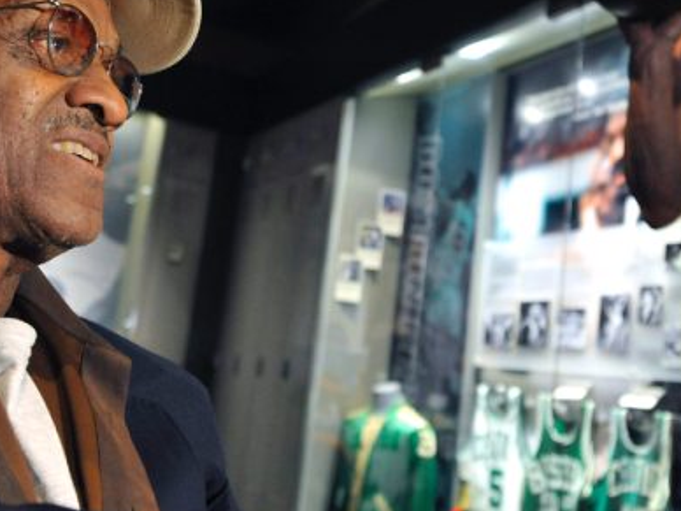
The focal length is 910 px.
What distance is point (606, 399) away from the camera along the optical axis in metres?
3.32

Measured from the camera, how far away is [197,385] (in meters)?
1.20

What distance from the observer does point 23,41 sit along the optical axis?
1.03 meters

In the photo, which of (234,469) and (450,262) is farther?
(234,469)

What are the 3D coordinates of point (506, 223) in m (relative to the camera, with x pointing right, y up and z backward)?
(0.78, 0.15, -4.25)

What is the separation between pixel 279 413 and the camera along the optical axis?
16.3 feet

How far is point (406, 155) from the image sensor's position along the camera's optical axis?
4.72 meters

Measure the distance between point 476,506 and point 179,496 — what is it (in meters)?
3.12

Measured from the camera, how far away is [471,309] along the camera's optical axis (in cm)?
431

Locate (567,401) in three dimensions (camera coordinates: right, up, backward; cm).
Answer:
(86, -55, -340)

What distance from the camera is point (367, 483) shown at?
4.31m

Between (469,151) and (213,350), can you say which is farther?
(213,350)

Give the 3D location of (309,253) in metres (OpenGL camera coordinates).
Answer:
(-0.17, 0.01, -5.00)

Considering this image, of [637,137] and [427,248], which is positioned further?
[427,248]

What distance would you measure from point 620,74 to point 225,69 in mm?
2877

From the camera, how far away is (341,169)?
191 inches

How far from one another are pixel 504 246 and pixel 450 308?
1.31 ft

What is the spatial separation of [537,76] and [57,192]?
11.7 ft

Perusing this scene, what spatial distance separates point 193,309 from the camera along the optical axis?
5.88 metres

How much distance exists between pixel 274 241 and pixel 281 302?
16.7 inches

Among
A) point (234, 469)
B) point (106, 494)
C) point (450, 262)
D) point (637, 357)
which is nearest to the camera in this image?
point (106, 494)

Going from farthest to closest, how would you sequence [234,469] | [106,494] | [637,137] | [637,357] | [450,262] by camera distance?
[234,469]
[450,262]
[637,357]
[637,137]
[106,494]

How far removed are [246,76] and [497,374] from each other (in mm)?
2815
